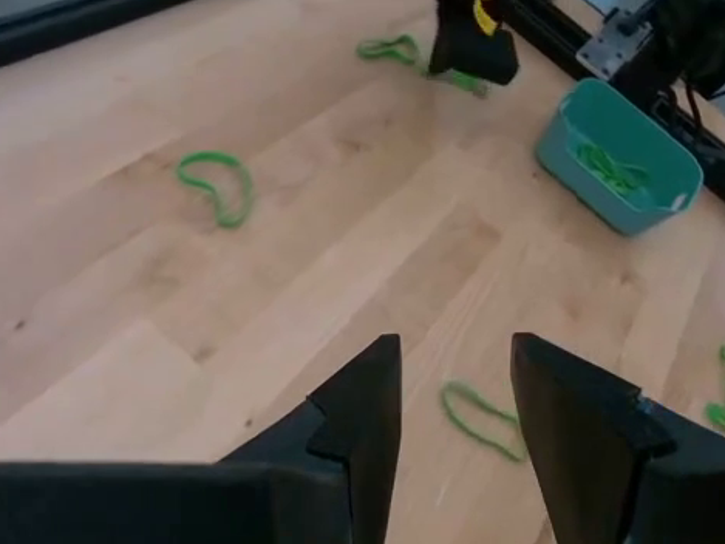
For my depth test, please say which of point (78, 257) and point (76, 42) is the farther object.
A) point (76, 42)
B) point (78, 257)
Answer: A)
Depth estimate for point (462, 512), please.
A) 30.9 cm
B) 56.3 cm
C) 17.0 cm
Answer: A)
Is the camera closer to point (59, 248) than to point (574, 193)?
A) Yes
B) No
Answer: A)
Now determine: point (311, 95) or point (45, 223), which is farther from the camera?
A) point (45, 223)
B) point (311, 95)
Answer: B)
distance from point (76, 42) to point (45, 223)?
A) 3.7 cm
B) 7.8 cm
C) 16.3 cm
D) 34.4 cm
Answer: C)
